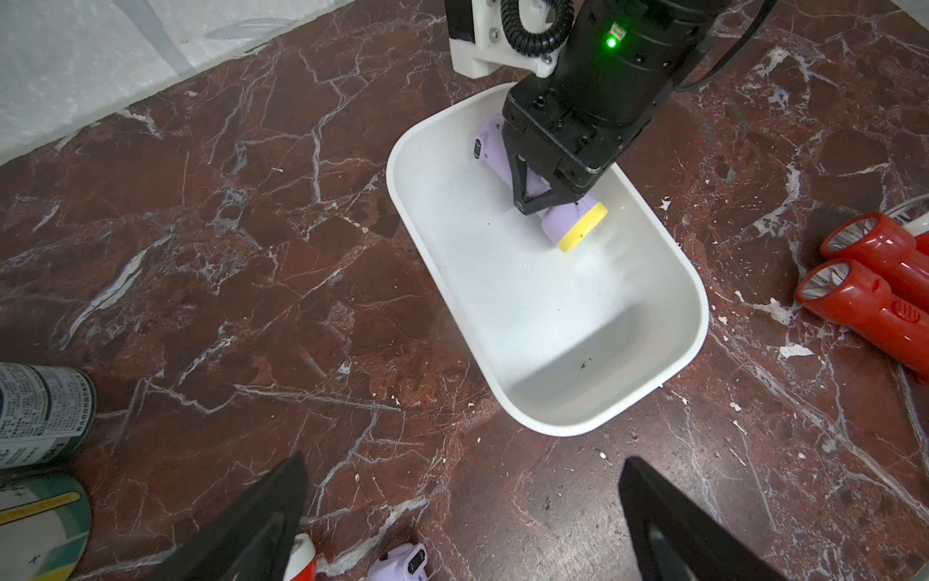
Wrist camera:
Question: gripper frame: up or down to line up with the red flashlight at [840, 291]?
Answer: down

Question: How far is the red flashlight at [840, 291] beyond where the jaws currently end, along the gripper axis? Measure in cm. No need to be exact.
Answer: 16

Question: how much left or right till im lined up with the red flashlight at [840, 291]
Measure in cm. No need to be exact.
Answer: 29 right

